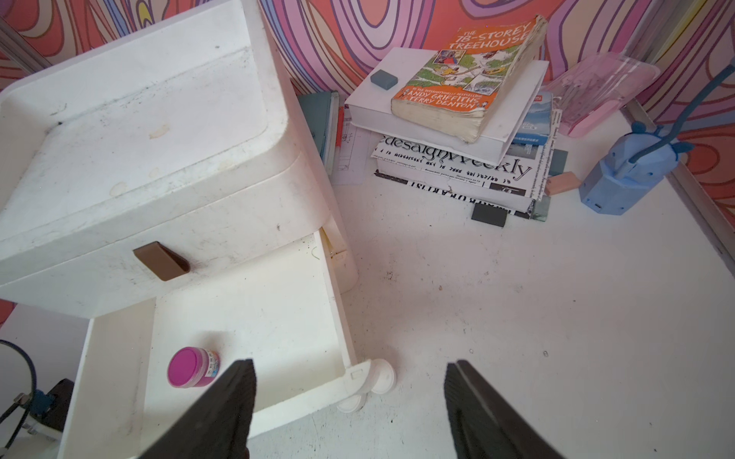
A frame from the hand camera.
Still short of the open drawer seen at (337, 301) after the jaws advance 20 centimeters straight ahead? no
Relative to the hand, does the open drawer seen at (337, 301) fall on the left or right? left
